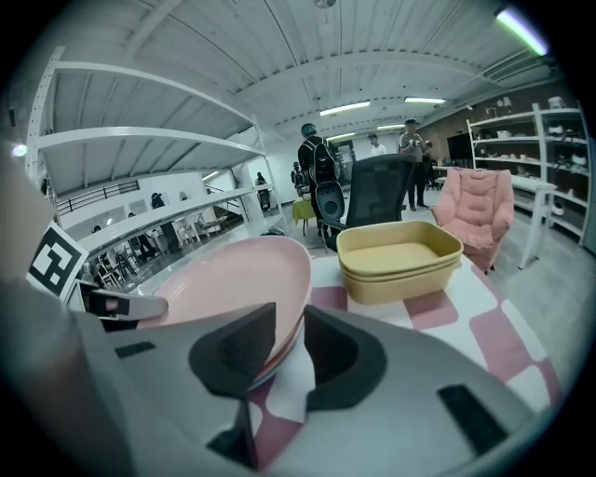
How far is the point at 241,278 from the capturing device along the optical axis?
203 millimetres

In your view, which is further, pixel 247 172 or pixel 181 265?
pixel 247 172

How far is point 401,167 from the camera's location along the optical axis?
1.882 feet

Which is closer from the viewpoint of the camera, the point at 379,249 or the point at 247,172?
the point at 379,249

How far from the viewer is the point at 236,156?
53.49 inches

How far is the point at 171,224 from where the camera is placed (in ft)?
9.691

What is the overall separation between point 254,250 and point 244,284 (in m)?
0.061

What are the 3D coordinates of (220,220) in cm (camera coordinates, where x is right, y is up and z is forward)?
(-102.4, 26.1, 193.4)

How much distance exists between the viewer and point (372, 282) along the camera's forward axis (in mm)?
135

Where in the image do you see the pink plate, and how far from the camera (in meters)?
[224,280], 0.204 meters

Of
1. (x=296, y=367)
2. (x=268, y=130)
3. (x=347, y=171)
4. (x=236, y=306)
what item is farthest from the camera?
(x=347, y=171)

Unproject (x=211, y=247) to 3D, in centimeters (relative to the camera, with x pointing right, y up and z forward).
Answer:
(-69.7, -8.2, 116.0)

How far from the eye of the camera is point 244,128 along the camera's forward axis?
146.5cm

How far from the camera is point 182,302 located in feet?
0.541

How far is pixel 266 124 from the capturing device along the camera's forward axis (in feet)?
10.228

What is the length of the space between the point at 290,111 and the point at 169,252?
4.838m

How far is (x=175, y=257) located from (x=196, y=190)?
1.840 meters

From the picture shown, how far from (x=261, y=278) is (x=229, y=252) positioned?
87 mm
